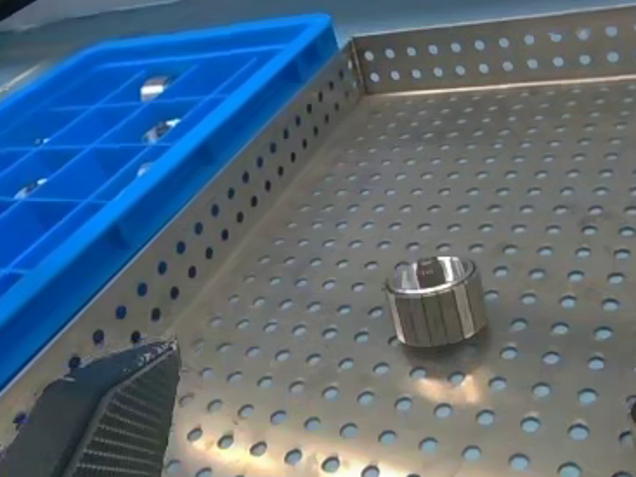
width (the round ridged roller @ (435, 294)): 3.8 cm
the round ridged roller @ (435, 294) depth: 26.6 cm
